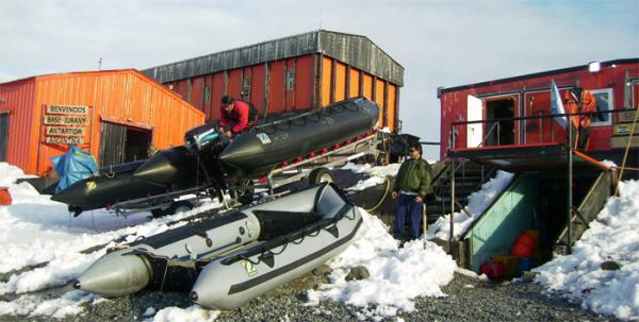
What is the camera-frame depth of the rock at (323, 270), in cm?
607.0
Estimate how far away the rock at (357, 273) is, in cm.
584.0
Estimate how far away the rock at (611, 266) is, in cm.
559.8
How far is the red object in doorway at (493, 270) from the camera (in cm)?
702.1
